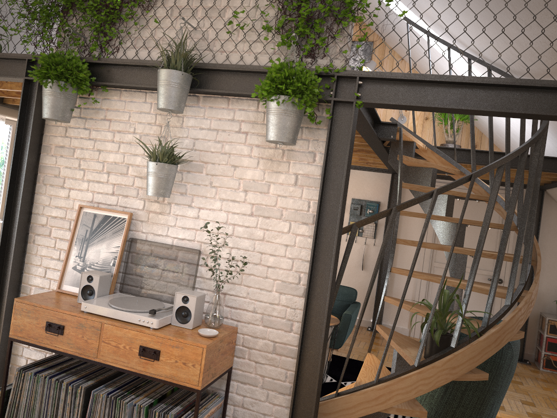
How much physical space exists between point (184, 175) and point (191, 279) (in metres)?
0.66

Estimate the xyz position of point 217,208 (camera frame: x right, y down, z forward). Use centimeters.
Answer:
(-38, 12, 300)

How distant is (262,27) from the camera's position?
284 centimetres

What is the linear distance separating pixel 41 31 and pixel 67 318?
2.04m

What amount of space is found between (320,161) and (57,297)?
1828 mm

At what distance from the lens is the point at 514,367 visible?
386 centimetres

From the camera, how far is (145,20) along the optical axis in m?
3.23

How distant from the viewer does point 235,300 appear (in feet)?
9.60

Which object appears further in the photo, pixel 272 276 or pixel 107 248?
pixel 107 248

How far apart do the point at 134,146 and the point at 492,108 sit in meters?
2.19

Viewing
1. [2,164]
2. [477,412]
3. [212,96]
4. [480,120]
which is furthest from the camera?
[480,120]

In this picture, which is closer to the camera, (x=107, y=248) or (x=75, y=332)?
(x=75, y=332)

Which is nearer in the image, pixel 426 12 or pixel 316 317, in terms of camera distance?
pixel 316 317

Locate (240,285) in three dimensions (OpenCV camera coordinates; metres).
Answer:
(-0.23, 0.59, 2.92)

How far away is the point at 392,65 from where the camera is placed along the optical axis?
7.38 meters

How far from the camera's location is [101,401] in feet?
8.71

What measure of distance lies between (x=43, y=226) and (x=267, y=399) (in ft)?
6.36

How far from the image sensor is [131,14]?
10.6 ft

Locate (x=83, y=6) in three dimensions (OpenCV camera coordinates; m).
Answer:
(-1.33, -1.24, 3.28)

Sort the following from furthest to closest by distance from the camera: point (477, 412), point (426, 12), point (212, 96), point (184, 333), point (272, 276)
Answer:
1. point (426, 12)
2. point (477, 412)
3. point (212, 96)
4. point (272, 276)
5. point (184, 333)

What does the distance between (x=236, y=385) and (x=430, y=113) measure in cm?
547

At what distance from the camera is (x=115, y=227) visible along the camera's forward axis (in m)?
3.15

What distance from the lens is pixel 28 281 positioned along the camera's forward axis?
339cm
